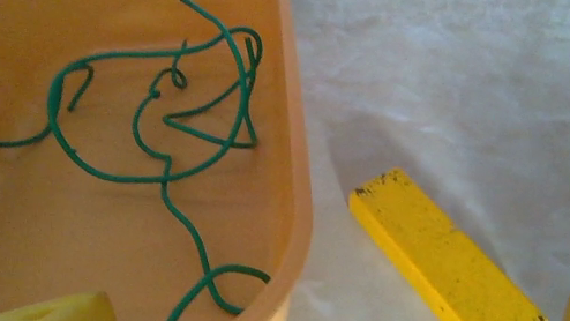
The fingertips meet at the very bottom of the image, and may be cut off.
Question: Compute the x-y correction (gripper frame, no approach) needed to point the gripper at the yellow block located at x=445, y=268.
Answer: It's 1.7 inches to the right and 2.0 inches down in the gripper's frame.

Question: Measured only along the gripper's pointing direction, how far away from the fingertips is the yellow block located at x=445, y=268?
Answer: The yellow block located at x=445, y=268: 2.8 inches.

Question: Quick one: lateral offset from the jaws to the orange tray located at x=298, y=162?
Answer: Looks like 0.5 inches to the left.

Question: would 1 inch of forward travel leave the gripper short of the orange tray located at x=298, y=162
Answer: yes

